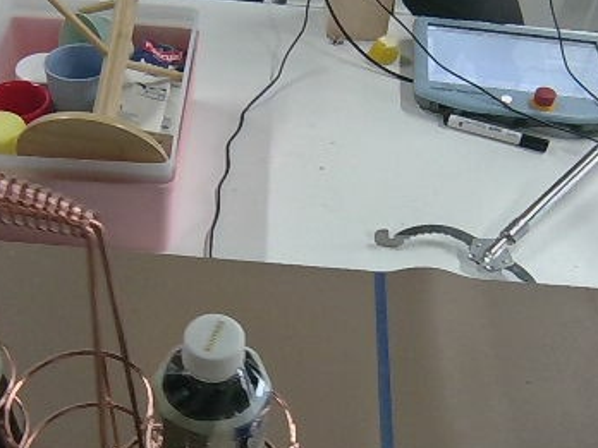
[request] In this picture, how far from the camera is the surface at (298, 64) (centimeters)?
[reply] Around 117.9 centimeters
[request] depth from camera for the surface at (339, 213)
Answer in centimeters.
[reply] Around 94.6 centimeters
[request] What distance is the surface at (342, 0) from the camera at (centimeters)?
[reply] Around 119.2 centimeters
